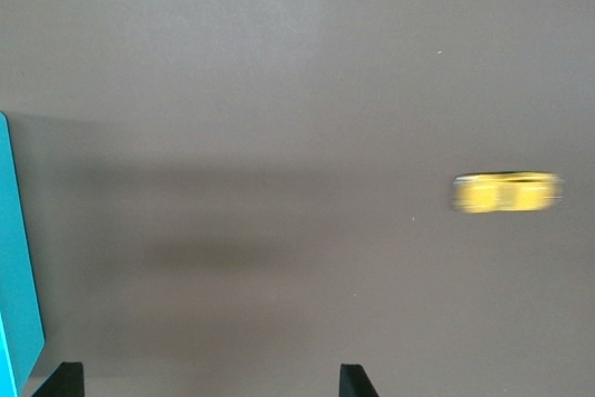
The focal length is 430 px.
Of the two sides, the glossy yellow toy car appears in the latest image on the right.
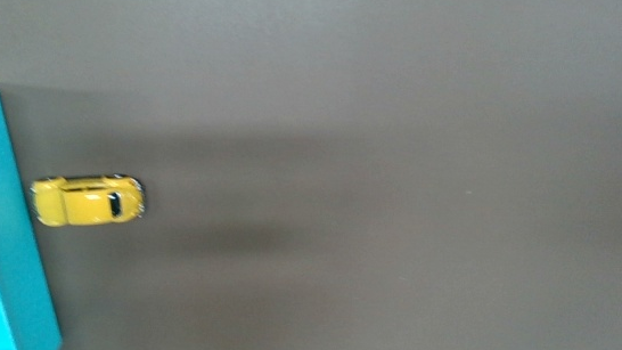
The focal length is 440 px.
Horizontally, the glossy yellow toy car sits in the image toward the left.
